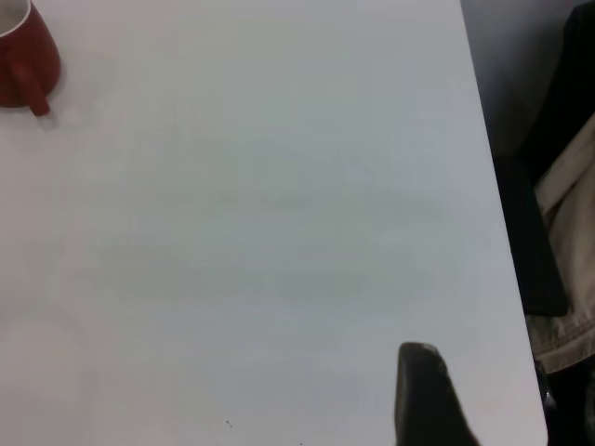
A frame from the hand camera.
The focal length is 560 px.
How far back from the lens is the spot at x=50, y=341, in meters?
~0.464 m
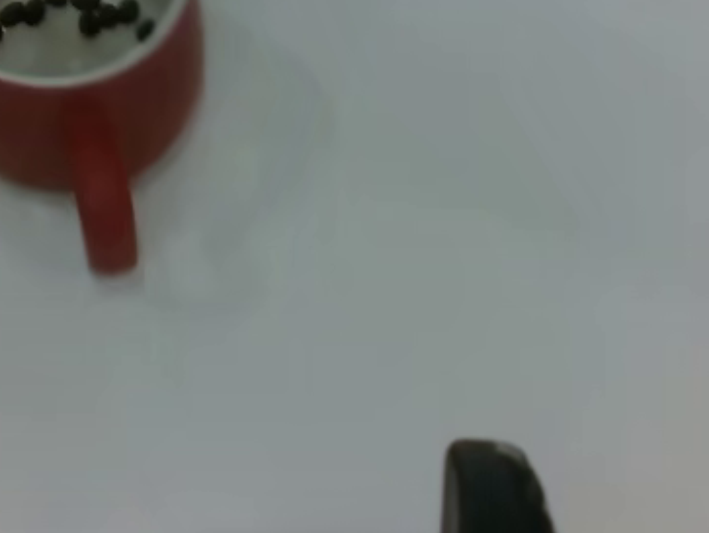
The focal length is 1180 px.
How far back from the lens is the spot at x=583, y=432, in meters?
~0.417 m
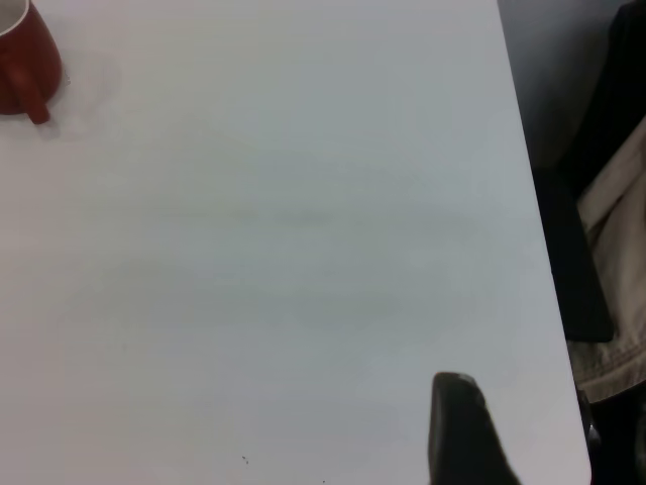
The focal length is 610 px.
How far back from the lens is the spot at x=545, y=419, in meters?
~0.468 m
